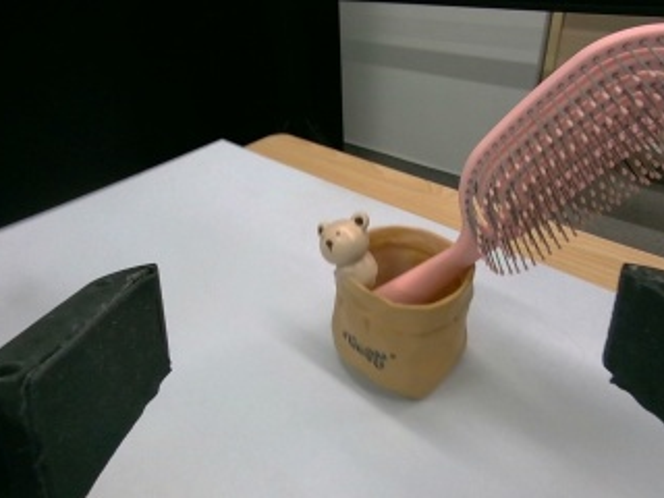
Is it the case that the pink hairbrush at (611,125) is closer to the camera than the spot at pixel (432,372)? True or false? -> True.
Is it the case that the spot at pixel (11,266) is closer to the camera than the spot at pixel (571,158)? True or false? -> False.
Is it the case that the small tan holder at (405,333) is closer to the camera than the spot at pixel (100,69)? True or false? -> True.
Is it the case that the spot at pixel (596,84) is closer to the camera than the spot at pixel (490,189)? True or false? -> True.
